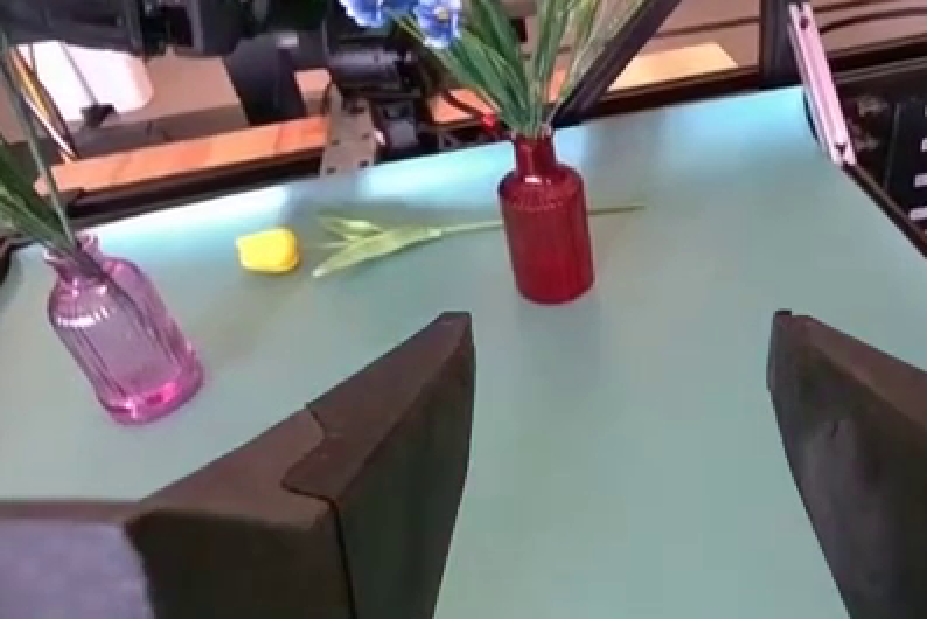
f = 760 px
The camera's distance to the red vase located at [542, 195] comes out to 50.0 centimetres.
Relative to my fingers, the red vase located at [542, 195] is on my left.
